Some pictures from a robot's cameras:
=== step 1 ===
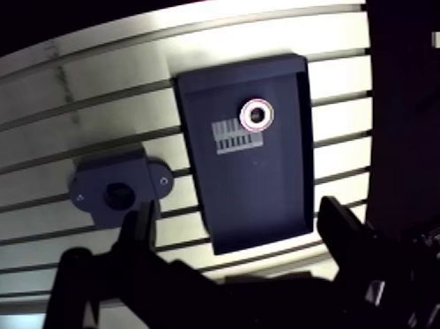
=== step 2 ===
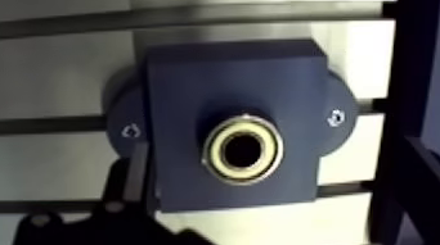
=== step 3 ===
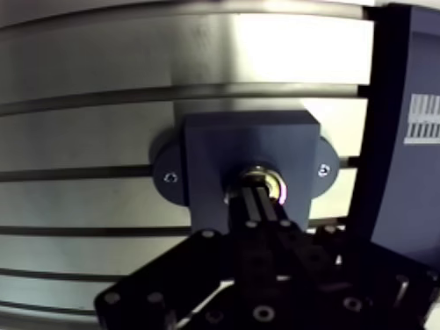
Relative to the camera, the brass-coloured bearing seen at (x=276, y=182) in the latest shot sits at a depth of 18.7 cm.
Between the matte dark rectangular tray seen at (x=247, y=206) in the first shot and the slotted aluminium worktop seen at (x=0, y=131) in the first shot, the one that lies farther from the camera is the matte dark rectangular tray.
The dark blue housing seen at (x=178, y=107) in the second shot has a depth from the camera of 20.5 cm.
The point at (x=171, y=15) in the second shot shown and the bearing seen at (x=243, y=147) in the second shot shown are 6.6 cm apart.
